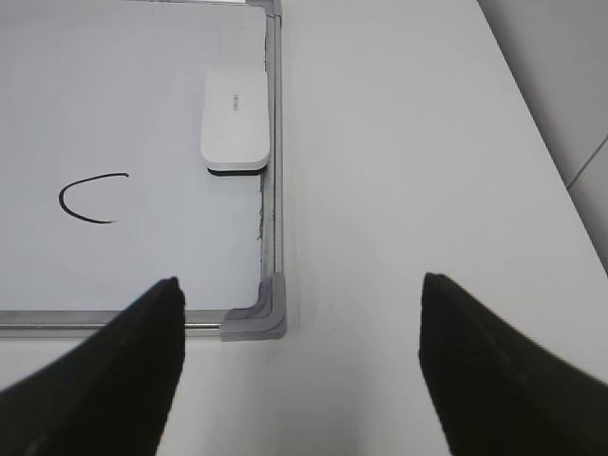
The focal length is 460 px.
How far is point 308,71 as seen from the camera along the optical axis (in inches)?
20.88

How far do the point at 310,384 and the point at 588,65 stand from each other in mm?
394

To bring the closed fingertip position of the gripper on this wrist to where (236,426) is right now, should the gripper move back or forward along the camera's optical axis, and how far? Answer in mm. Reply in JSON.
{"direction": "forward", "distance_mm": 186}

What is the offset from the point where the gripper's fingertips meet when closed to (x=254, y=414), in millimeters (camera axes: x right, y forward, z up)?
(-33, 190, -110)

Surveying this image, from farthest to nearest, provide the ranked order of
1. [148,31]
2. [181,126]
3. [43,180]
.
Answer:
1. [148,31]
2. [181,126]
3. [43,180]

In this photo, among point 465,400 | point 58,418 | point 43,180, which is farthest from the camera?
point 43,180

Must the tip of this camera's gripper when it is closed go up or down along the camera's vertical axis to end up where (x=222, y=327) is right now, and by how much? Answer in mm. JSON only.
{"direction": "down", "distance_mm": 58}

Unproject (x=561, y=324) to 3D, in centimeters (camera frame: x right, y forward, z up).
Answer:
(19.8, 36.3, -8.8)

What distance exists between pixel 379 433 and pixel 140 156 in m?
0.31

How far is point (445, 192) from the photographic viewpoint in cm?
43.6

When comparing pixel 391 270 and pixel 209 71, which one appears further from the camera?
pixel 209 71

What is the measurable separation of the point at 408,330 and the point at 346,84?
11.37 inches

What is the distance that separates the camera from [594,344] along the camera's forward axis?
1.166ft

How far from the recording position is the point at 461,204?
16.89 inches

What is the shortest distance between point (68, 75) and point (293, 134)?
24.5 centimetres

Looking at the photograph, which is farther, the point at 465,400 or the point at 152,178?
the point at 152,178

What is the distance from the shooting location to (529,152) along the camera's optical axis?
47.5 centimetres

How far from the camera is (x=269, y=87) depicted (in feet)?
1.65

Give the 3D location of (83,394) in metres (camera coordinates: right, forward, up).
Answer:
(-0.033, 0.071, -0.028)

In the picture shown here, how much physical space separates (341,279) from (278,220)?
74 millimetres

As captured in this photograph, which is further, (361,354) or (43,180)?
(43,180)

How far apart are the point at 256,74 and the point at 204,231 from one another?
0.20 meters

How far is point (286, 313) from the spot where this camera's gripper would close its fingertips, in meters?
0.23

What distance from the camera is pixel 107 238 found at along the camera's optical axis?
37.7cm

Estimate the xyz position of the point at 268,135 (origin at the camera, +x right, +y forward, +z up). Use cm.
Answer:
(-3.5, 42.9, 6.9)

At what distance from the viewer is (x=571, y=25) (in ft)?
1.56

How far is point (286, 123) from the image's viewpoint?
0.48m
